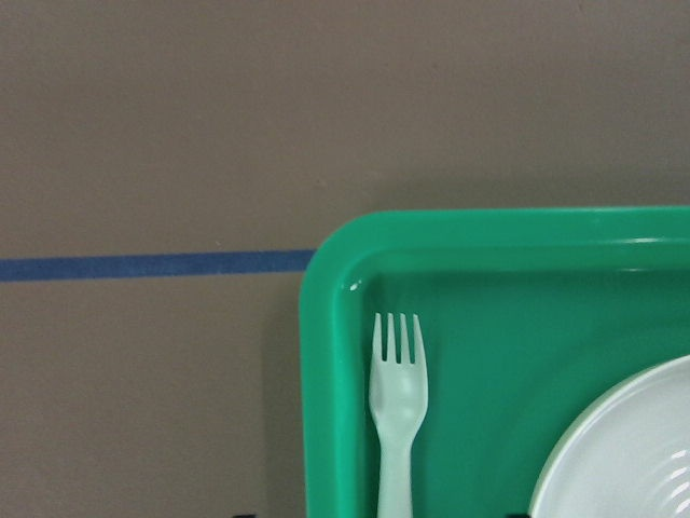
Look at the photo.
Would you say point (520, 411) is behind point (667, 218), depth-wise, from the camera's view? Yes
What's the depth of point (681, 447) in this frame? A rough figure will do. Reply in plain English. About 216 mm from the camera.
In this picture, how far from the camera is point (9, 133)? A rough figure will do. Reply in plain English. 220 mm from the camera.
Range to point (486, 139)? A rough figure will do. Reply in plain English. I'd estimate 222 mm.
